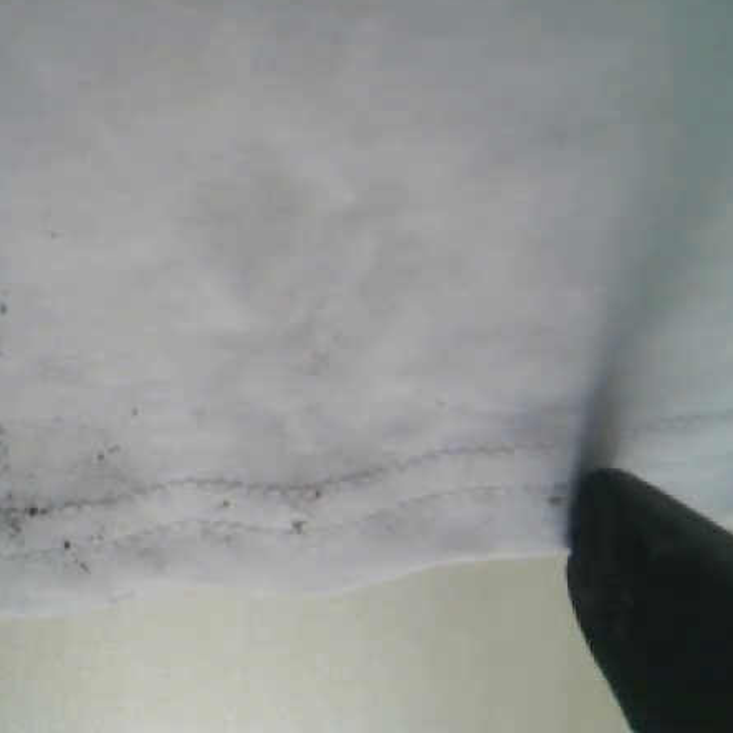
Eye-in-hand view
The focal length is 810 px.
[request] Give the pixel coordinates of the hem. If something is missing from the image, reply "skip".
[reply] (252, 502)
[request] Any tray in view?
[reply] No.
